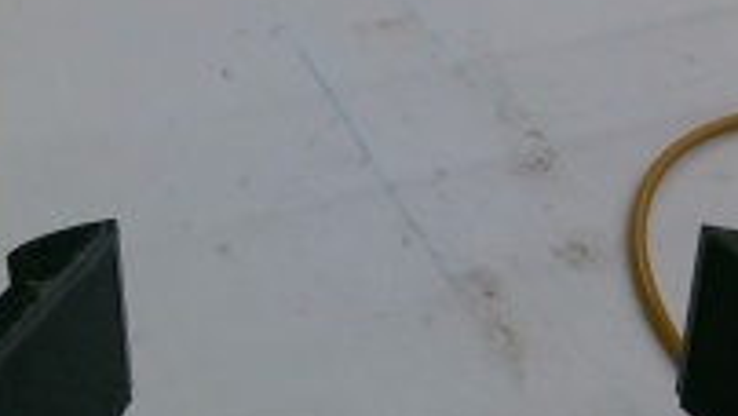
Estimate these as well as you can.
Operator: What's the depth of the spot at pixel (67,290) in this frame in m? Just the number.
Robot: 0.082
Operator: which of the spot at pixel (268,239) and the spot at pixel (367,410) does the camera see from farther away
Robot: spot at pixel (268,239)
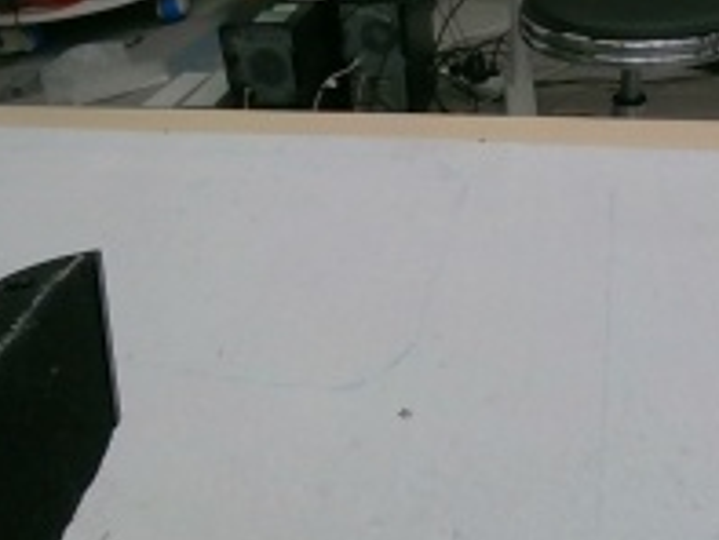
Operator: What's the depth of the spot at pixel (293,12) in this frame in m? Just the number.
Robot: 1.616
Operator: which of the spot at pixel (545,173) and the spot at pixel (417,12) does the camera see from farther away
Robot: spot at pixel (417,12)
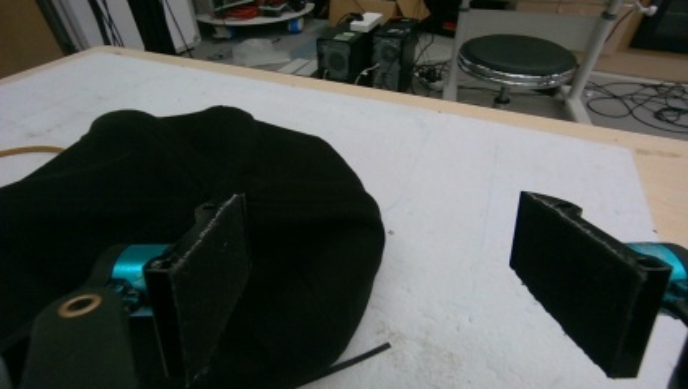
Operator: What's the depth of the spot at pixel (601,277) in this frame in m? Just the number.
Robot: 0.071
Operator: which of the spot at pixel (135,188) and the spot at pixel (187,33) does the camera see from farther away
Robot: spot at pixel (187,33)
